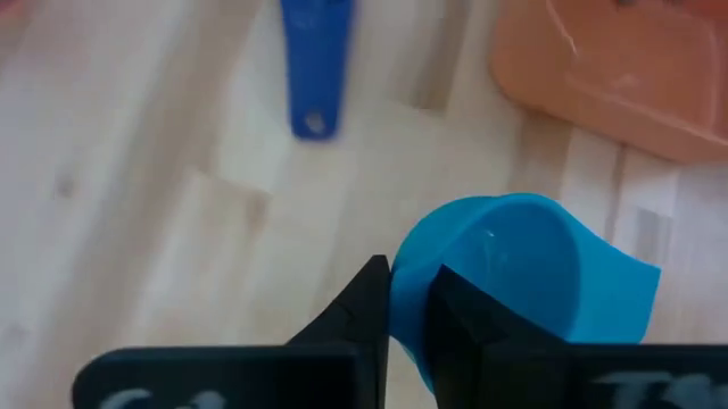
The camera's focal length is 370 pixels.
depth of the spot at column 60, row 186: 20 centimetres
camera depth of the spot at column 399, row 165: 24 centimetres
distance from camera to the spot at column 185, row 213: 21 centimetres
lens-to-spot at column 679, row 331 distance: 26 centimetres
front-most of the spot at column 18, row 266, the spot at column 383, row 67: the spot at column 18, row 266
